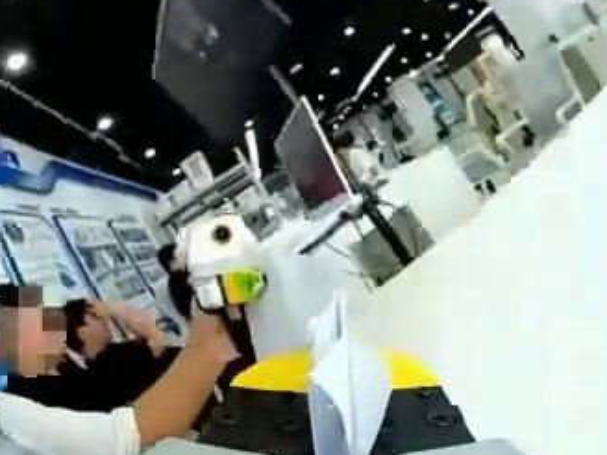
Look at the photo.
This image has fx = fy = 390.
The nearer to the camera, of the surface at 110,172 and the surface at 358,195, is the surface at 358,195.
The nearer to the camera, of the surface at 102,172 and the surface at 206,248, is the surface at 206,248.
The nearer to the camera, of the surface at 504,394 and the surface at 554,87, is the surface at 504,394.
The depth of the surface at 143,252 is 3.8 metres.
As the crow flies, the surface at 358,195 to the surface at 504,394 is 0.6 metres.
